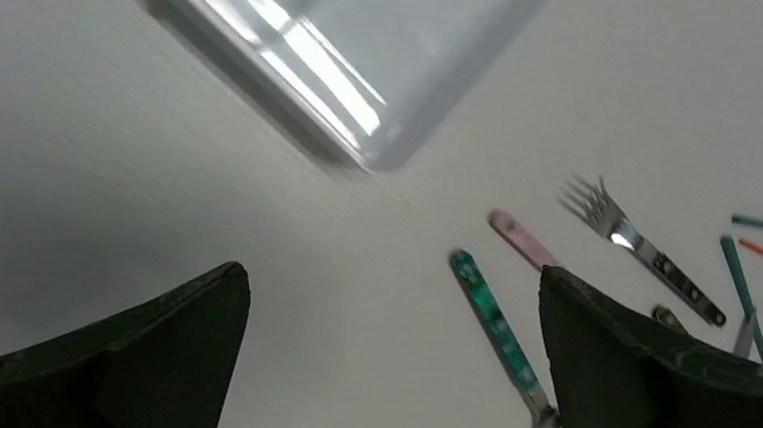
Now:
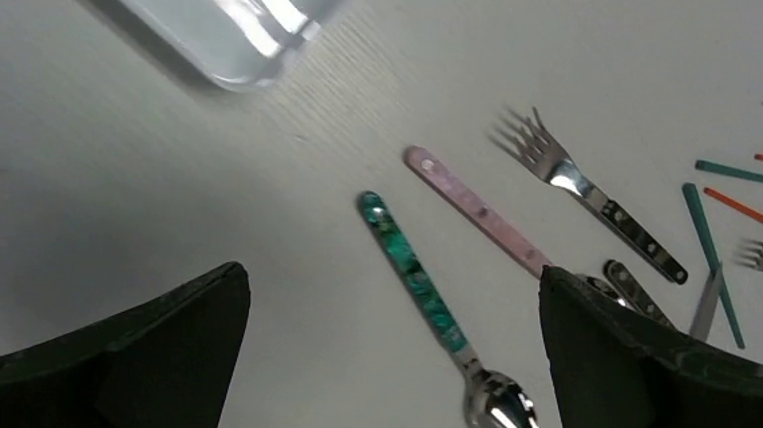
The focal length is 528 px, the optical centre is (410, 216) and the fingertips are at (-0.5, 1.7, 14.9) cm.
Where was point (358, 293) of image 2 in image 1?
[447, 338]
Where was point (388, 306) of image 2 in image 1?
[472, 349]
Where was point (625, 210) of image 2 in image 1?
[673, 262]
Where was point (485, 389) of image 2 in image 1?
[551, 424]
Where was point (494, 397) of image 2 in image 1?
out of view
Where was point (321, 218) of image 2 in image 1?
[419, 273]
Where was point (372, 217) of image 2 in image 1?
[463, 272]
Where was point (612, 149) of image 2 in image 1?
[661, 208]
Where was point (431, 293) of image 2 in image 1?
[509, 338]
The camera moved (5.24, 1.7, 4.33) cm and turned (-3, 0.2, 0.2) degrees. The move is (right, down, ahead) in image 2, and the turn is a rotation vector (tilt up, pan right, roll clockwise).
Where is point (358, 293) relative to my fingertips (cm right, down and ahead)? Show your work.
Same point in image 1: (447, 338)
Lens distortion: small
Without the rotation = (447, 338) rotated by (3, -0.2, -0.2) degrees = (445, 309)
Parallax in x = 445 - 358 = 87 px
Pixels from centre = 445 - 410 = 35 px
Depth = (focal length × move right - pixels from centre × move ahead) / parallax = (528 × 5.24 - 35 × 4.33) / 87 = (2766.72 - 151.55) / 87 = 2615.17 / 87 = 30.1 cm
Right of the camera = (x - centre x) × depth / focal length = (358 - 410) × 30.1 / 528 = -3.0 cm
Down from the camera = (y - centre y) × depth / focal length = (293 - 216) × 30.1 / 528 = 4.4 cm
From the fingertips = (right, down, depth) - fingertips = (-3.0, 4.4, 30.1) - (-0.5, 1.7, 14.9) = (-2.5, 2.7, 15.2) cm
Between the fingers? no
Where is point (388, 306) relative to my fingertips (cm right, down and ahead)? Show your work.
Same point in image 1: (472, 349)
Lens distortion: small
Without the rotation = (472, 349) rotated by (3, -0.2, -0.2) degrees = (470, 320)
Parallax in x = 470 - 388 = 82 px
Pixels from centre = 470 - 410 = 60 px
Depth = (focal length × move right - pixels from centre × move ahead) / parallax = (528 × 5.24 - 60 × 4.33) / 82 = (2766.72 - 259.8) / 82 = 2506.92 / 82 = 30.6 cm
Right of the camera = (x - centre x) × depth / focal length = (388 - 410) × 30.6 / 528 = -1.3 cm
Down from the camera = (y - centre y) × depth / focal length = (306 - 216) × 30.6 / 528 = 5.2 cm
From the fingertips = (right, down, depth) - fingertips = (-1.3, 5.2, 30.6) - (-0.5, 1.7, 14.9) = (-0.8, 3.5, 15.7) cm
Between the fingers? no
